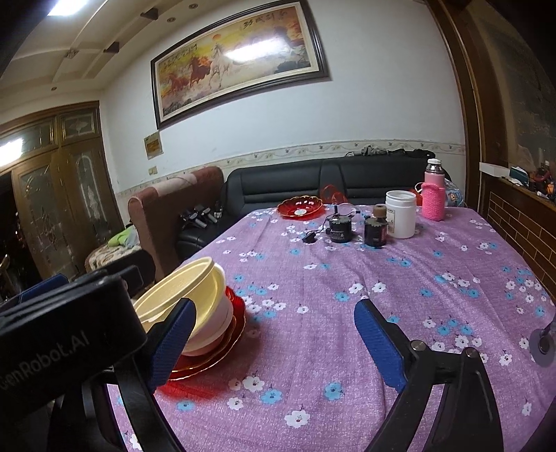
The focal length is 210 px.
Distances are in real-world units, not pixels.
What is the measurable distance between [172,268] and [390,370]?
1.595 m

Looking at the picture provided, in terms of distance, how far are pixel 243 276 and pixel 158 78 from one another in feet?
8.667

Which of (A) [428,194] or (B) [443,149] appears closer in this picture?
(A) [428,194]

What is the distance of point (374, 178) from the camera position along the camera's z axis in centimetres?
137.9

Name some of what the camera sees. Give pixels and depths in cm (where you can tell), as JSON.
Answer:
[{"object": "pink bottle", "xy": [433, 194], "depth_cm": 48.6}, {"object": "bowls", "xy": [188, 295]}, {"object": "plates", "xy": [215, 351], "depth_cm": 23.5}, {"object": "white jar", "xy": [400, 214], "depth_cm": 44.4}]

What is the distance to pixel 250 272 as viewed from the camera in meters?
0.448

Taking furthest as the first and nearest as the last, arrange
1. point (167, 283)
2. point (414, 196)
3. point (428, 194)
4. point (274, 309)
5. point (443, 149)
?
1. point (443, 149)
2. point (428, 194)
3. point (414, 196)
4. point (274, 309)
5. point (167, 283)

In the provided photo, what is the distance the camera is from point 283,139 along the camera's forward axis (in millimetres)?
1694

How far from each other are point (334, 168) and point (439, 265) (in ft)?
4.183

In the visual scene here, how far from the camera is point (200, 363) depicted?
218 mm

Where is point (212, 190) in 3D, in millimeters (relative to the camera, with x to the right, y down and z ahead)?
(-552, -436, 1794)

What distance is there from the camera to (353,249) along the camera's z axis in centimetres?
46.4

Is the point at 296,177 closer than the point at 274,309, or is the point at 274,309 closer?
the point at 274,309

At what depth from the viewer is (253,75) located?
147.4 centimetres

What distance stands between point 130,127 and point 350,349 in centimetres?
319.9

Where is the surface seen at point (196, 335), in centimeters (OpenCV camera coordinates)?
(-8.8, 10.7, 21.1)

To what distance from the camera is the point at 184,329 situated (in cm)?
9.5

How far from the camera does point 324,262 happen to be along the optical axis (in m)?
0.440
